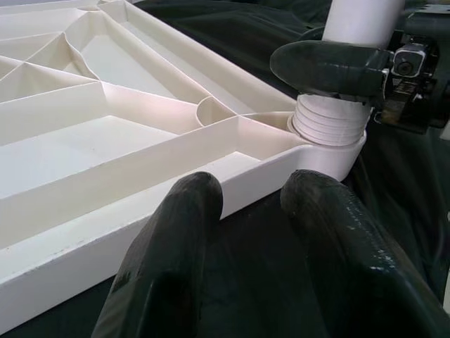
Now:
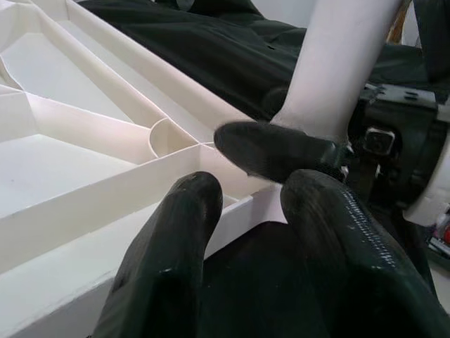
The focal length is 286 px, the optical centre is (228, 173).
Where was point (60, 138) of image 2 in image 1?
[126, 117]
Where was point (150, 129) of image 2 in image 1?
[197, 105]
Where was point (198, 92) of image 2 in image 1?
[237, 73]
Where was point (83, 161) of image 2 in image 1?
[144, 134]
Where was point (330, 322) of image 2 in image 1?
on the gripper
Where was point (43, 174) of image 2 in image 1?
[116, 144]
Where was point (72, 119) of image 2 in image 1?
[135, 100]
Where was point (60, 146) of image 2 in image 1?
[126, 123]
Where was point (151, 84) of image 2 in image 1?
[197, 70]
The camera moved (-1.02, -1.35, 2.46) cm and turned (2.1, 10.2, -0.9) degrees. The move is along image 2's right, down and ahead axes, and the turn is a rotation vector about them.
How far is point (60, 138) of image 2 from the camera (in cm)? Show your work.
Match in image 1: (126, 117)
Lens distortion: small
Corrected for the turn = (126, 117) rotated by (-2.1, -10.2, 0.9) degrees = (66, 121)
Disparity in y = 121 − 138 = -17 px
Pixels from centre = 121 − 173 = -52 px
Depth = (focal length × move down − pixels from centre × move ahead) / disparity = (286 × (-1.35) − (-52) × 2.46) / (-17) = (-386.1 − (-127.92)) / (-17) = -258.18 / (-17) = 15.2 cm
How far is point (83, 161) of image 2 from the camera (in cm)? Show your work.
Match in image 1: (144, 134)
Lens distortion: small
Corrected for the turn = (144, 134) rotated by (-2.1, -10.2, 0.9) degrees = (86, 140)
Disparity in y = 140 − 161 = -21 px
Pixels from centre = 140 − 173 = -33 px
Depth = (focal length × move down − pixels from centre × move ahead) / disparity = (286 × (-1.35) − (-33) × 2.46) / (-21) = (-386.1 − (-81.18)) / (-21) = -304.92 / (-21) = 14.5 cm
